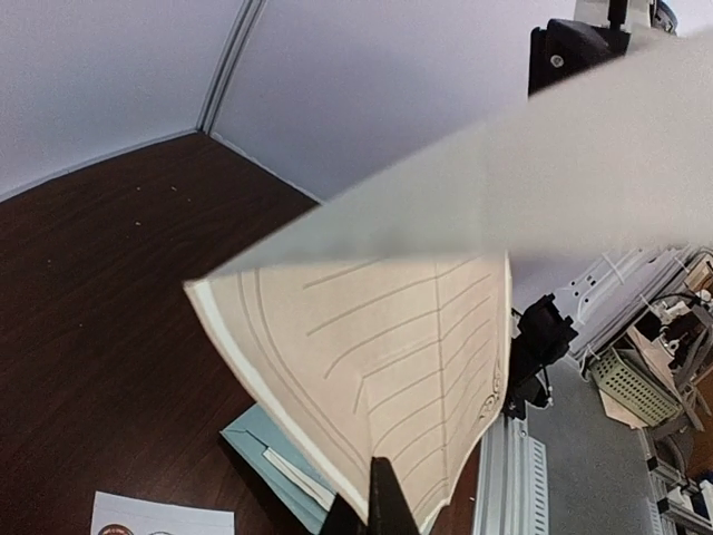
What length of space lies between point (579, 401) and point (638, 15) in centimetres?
68.8

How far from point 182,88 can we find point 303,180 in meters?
0.317

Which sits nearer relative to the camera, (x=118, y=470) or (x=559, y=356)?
(x=118, y=470)

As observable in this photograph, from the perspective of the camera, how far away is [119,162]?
0.499 m

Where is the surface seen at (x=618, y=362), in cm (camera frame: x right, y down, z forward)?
(55.1, 18.3, 68.1)

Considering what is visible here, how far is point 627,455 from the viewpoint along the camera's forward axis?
0.588m

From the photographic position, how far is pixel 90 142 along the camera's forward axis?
462mm

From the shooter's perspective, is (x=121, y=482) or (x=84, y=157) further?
(x=84, y=157)

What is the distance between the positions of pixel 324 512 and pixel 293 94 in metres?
0.704

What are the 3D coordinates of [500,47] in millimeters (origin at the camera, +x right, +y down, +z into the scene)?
(235, -405, 544)

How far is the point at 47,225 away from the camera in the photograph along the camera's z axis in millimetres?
345

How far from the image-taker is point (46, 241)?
1.086 ft

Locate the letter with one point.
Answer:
(390, 344)

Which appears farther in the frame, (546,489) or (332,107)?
(332,107)

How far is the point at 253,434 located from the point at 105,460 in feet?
0.456

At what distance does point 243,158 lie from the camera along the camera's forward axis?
696 millimetres

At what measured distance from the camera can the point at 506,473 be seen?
42.6 centimetres

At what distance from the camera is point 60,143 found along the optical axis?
40.3 cm
